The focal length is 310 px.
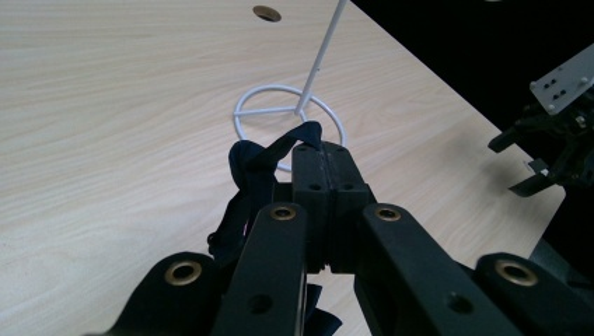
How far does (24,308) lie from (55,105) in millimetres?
180

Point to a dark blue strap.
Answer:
(255, 174)

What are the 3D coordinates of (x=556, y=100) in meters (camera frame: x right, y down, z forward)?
(0.278, -0.073, 0.323)

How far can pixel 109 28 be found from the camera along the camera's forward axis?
365 mm

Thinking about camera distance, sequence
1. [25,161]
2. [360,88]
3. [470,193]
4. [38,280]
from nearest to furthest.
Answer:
1. [38,280]
2. [25,161]
3. [470,193]
4. [360,88]

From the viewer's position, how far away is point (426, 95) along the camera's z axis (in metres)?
0.523

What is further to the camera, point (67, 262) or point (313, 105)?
point (313, 105)

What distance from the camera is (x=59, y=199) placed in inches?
9.24

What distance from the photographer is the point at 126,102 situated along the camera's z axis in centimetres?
30.9

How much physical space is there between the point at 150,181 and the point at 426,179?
32.1 cm

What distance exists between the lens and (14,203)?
0.731 ft

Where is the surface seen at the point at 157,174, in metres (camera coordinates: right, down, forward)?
(-0.126, 0.005, 0.274)

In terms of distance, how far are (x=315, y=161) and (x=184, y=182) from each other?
0.207m

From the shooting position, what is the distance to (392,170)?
381mm

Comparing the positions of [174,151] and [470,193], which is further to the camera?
[470,193]

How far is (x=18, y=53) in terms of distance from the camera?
0.302m

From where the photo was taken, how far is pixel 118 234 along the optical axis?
0.234m

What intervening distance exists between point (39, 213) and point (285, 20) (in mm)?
445
